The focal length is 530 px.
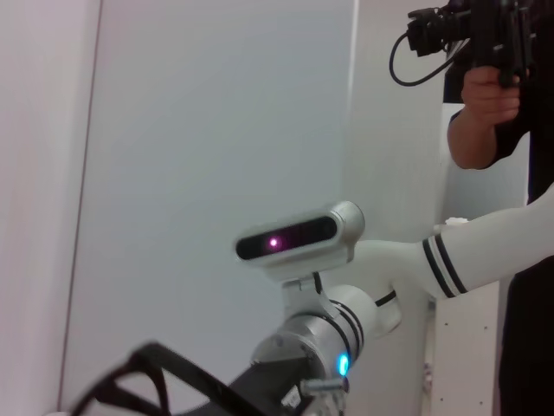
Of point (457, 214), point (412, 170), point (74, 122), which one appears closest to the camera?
point (74, 122)

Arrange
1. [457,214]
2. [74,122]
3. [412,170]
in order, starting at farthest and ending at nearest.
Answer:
[457,214] → [412,170] → [74,122]

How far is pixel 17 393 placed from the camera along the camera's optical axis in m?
0.68

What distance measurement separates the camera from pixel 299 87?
754mm

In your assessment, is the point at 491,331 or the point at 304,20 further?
the point at 491,331

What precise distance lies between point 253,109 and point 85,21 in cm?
27.0

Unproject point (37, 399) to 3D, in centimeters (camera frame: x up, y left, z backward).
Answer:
(-26.1, 32.2, -73.4)

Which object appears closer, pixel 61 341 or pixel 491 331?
pixel 61 341

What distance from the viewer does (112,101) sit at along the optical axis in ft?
2.58

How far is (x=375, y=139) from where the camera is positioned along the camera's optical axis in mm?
1611

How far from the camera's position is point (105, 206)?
0.79m

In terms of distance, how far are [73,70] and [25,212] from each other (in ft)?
0.71

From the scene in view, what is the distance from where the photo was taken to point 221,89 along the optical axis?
2.518 ft

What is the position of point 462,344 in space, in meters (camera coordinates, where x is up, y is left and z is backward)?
(-0.476, -0.678, -1.887)

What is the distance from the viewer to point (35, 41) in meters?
0.65

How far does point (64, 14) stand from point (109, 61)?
0.10 metres

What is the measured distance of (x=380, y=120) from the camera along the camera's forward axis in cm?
161.7

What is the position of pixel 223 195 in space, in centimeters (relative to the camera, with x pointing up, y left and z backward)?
(2.2, 6.9, -76.5)

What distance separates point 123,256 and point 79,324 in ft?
0.40

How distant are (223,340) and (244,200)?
0.20 metres

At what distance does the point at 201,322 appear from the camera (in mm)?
765

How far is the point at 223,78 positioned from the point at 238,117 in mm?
61

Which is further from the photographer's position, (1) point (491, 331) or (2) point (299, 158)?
(1) point (491, 331)
